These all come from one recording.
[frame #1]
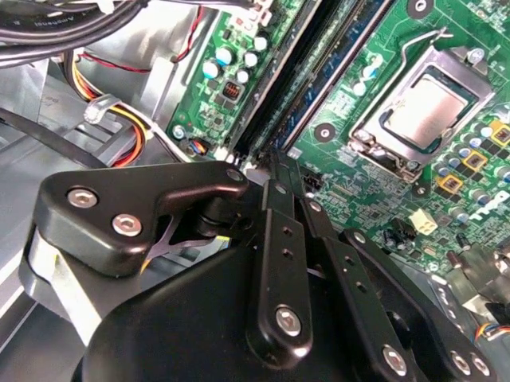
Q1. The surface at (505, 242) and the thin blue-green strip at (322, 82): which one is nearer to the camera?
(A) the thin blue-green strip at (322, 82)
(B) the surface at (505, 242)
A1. A

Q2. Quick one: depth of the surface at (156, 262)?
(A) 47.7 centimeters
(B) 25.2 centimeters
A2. B

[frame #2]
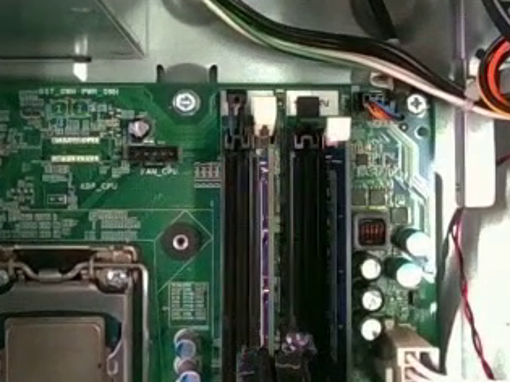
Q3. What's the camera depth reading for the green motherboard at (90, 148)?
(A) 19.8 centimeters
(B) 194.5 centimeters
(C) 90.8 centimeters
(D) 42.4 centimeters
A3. A

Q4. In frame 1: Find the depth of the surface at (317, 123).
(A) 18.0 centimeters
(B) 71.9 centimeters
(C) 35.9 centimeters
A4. A

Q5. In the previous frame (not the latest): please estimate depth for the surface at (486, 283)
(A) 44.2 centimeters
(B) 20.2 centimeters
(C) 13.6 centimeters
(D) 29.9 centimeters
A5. B

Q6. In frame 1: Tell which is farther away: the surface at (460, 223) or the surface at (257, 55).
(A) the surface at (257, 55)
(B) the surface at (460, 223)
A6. B

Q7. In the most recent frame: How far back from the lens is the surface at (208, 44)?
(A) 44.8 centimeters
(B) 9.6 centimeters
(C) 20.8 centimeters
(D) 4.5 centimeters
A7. C

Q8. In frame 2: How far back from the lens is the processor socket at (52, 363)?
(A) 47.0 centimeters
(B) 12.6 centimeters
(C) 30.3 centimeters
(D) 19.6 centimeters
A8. D

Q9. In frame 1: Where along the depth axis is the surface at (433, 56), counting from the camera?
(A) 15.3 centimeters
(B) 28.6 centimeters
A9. A

